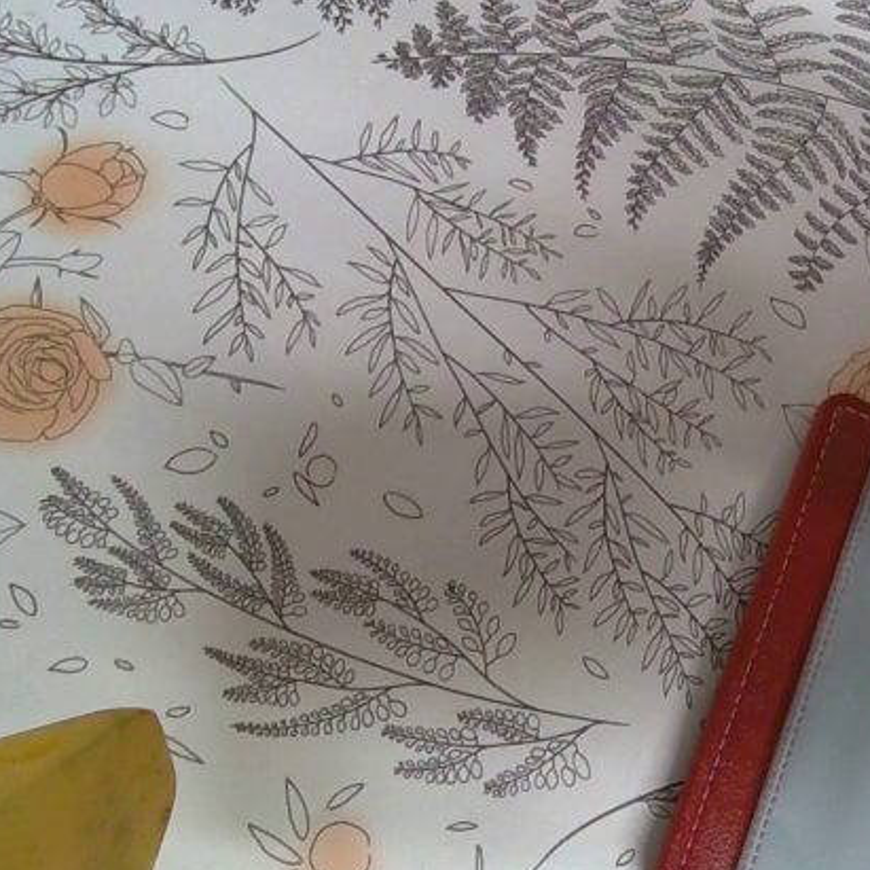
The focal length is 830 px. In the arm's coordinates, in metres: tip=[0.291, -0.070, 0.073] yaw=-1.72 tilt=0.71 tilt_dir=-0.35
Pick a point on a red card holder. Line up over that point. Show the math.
Red card holder: pixel (731, 765)
Where the gripper would land: (518, 705)
Gap right in the image ≈ 0.039 m
Gap up in the image ≈ -0.011 m
Image right, in the arm's axes = (cos(yaw), sin(yaw)) = (cos(-1.72), sin(-1.72)) = (-0.149, -0.989)
Image up, in the arm's axes = (-sin(yaw), cos(yaw)) = (0.989, -0.149)
Move = gap right × image right + gap up × image up = 0.039 × (-0.149, -0.989) + (-0.011) × (0.989, -0.149) = (-0.017, -0.037) m
Goal = tip + move = (0.291, -0.070) + (-0.017, -0.037) = (0.274, -0.107) m
Distance to move = √((-0.017)² + (-0.037)²) = 0.041 m
Lined up before moving (within 0.02 m)? 0.041 ≥ 0.02, so no
